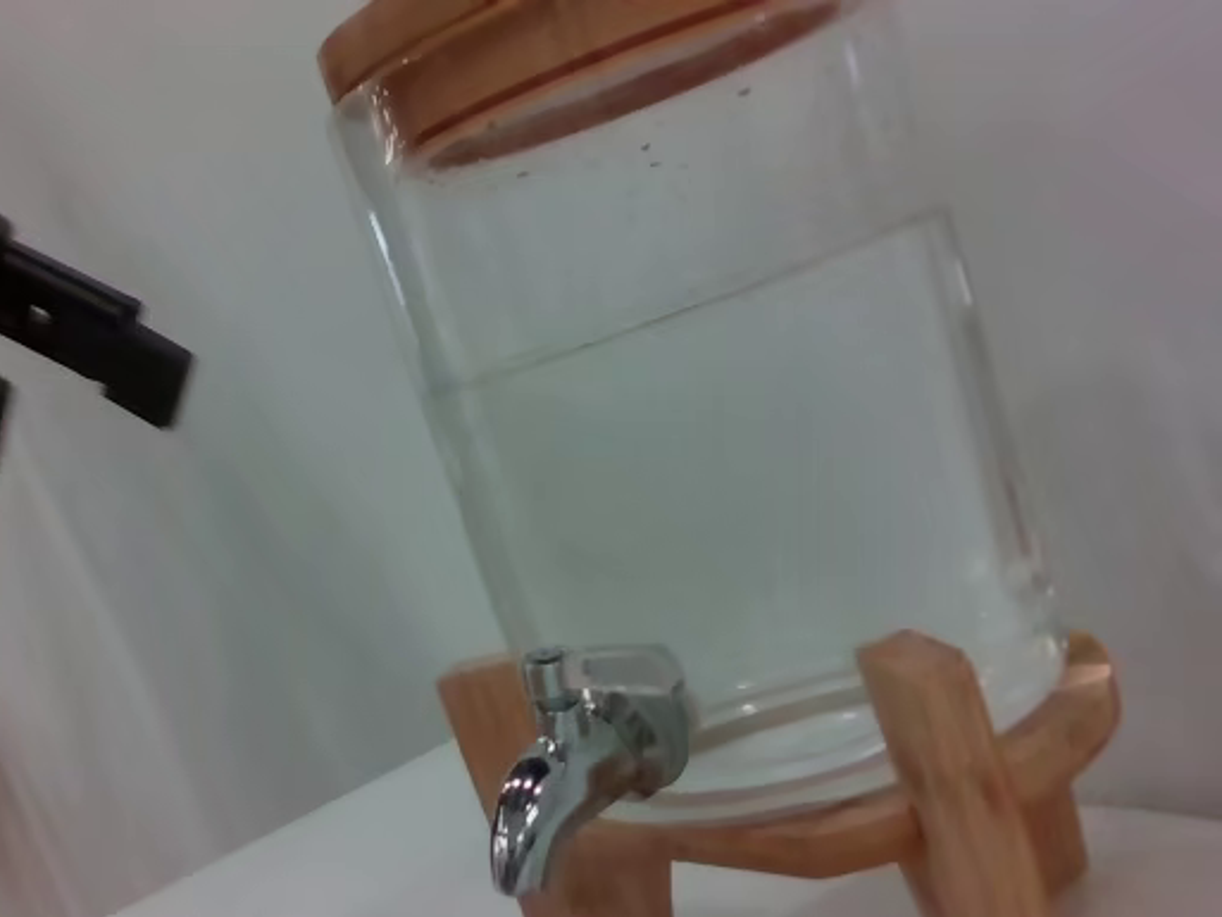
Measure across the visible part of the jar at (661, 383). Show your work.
Physical size ≈ 14.6 cm
Edges: (439, 448), (970, 294)
Apparent size = √((970 - 439)² + (448 - 294)²) = 553 px
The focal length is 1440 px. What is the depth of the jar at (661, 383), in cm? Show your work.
Distance from the camera = focal length × physical size / apparent size = 1440 × 14.6 / 553 = 38.0 cm
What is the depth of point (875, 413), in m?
0.360
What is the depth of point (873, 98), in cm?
36.1
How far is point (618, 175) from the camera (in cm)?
35.0
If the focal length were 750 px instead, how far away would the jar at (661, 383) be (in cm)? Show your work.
Distance from the camera = focal length × physical size / apparent size = 750 × 14.6 / 553 = 19.8 cm
